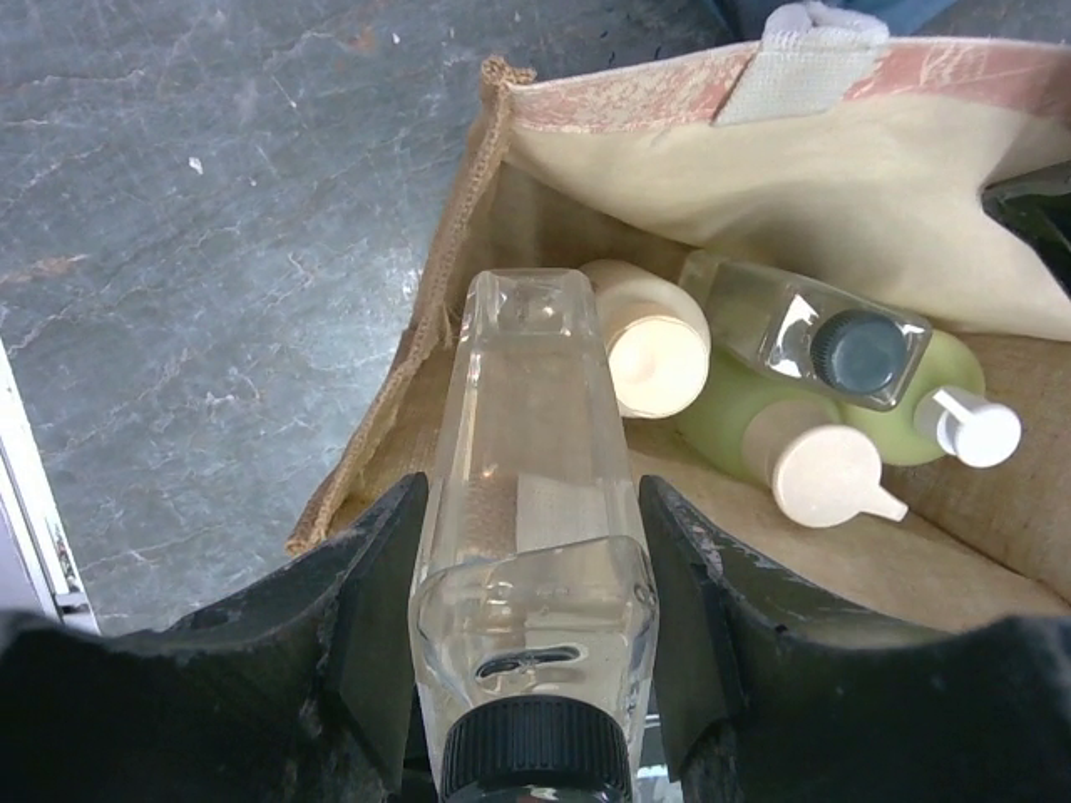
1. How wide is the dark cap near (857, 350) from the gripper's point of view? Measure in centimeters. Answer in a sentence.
The real-world width of the dark cap near (857, 350) is close to 3.8 centimetres.
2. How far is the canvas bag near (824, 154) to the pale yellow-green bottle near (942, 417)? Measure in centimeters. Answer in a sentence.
A string stretched from the canvas bag near (824, 154) to the pale yellow-green bottle near (942, 417) would measure 13.8 centimetres.
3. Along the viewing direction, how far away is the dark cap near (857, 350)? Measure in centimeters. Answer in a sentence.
From where the picture was taken, the dark cap near (857, 350) is about 26.3 centimetres away.
